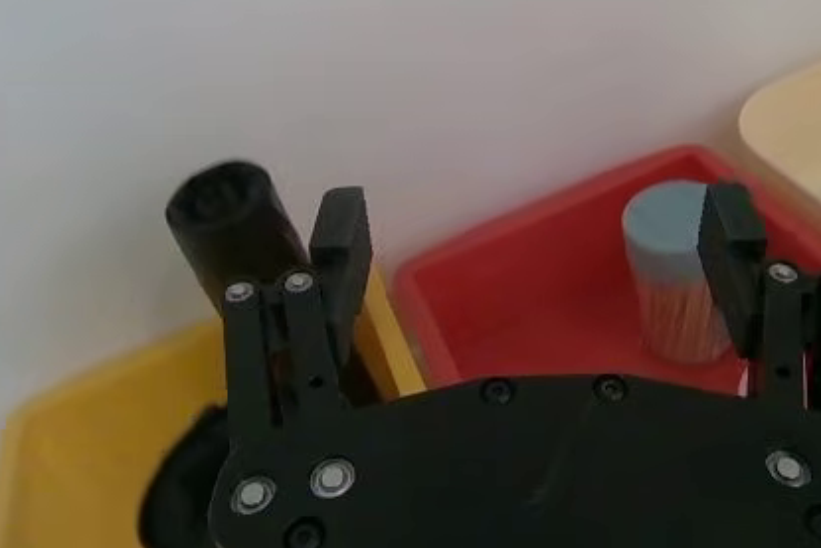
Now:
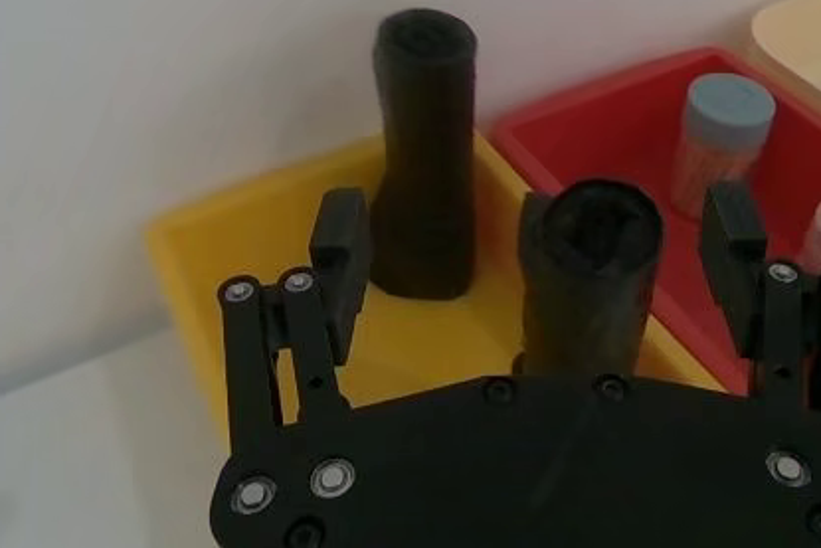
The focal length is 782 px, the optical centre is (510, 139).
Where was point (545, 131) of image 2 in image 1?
[467, 273]
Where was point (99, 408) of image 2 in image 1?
out of view
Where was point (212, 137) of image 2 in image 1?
[56, 320]
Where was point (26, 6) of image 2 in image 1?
out of view
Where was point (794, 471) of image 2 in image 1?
on the gripper
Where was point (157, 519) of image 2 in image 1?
out of view
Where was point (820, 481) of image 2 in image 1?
on the gripper
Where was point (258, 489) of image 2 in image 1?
on the gripper
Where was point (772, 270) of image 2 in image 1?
on the gripper
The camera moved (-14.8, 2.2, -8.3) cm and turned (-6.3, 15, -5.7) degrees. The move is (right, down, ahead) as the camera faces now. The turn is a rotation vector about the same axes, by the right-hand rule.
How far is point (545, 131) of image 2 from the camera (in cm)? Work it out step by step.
Match in image 1: (467, 273)
Lens distortion: small
Without the rotation = (467, 273) rotated by (6.3, -15, 5.7) degrees = (246, 174)
Parallax in x = 246 - 545 = -299 px
Pixels from centre = 246 - 510 = -264 px
Depth = (focal length * move right - pixels from centre * move ahead) / parallax = (782 * (-14.8) - (-264) * (-8.3)) / (-299) = (-11573.6 - 2191.2) / (-299) = -13764.8 / (-299) = 46.0 cm
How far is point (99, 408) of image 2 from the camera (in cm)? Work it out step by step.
Match in image 1: out of view, so can't triangulate
Depth ≈ 34.9 cm
